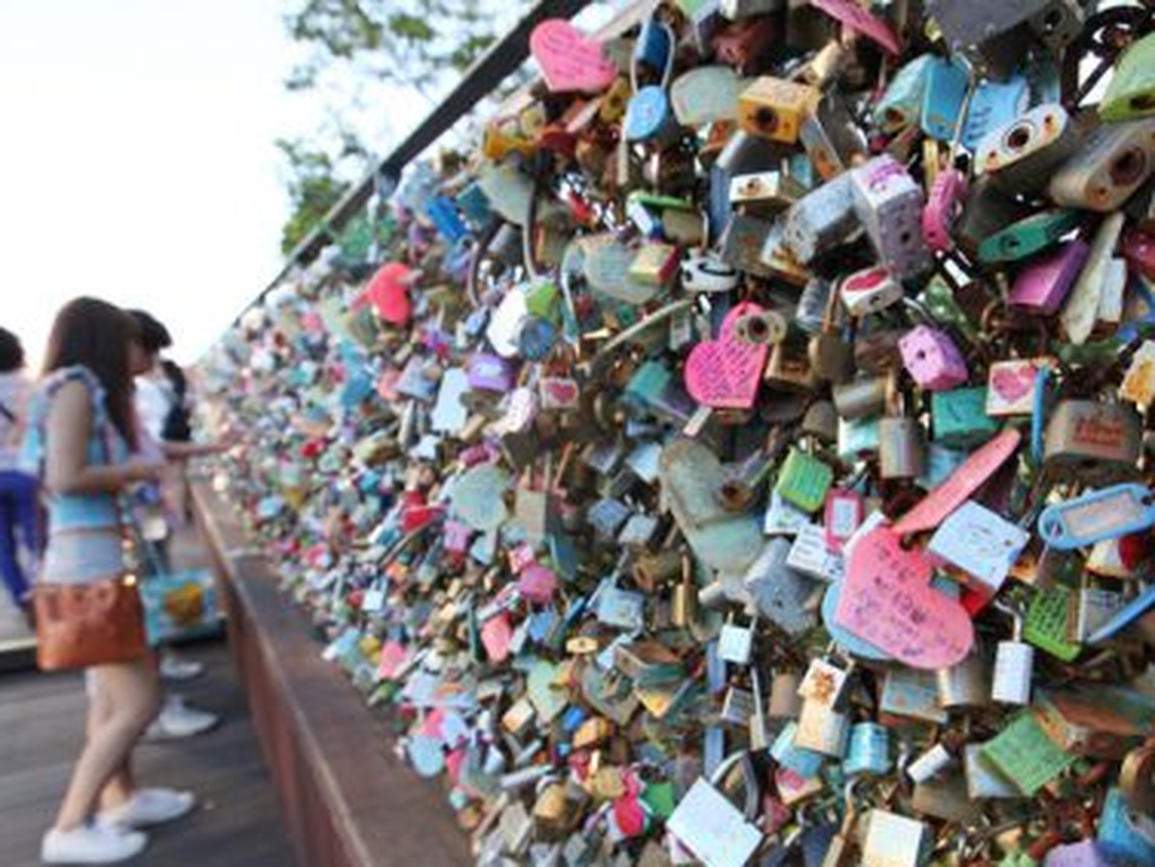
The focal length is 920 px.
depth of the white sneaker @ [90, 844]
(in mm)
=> Around 2018 millimetres
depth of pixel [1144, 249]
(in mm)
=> Around 544 millimetres
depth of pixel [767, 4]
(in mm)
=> Around 704 millimetres
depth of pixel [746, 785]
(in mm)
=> Around 805 millimetres
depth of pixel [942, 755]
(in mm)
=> Around 649 millimetres
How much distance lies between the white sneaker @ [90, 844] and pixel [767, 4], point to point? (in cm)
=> Around 218.4 centimetres
